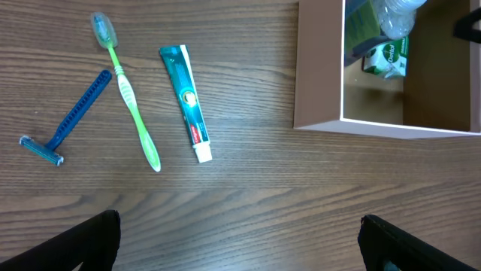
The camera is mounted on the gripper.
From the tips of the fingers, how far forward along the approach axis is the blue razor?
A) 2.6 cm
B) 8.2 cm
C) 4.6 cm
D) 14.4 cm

D) 14.4 cm

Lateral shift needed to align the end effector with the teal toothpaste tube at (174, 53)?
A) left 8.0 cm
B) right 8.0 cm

A) left 8.0 cm

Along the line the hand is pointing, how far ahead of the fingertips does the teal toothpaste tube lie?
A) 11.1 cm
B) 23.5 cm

B) 23.5 cm

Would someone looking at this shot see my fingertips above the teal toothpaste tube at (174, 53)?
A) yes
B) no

B) no

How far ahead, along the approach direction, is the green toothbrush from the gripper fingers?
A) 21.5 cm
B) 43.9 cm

A) 21.5 cm

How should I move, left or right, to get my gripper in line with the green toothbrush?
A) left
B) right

A) left

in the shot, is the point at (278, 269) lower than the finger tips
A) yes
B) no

A) yes

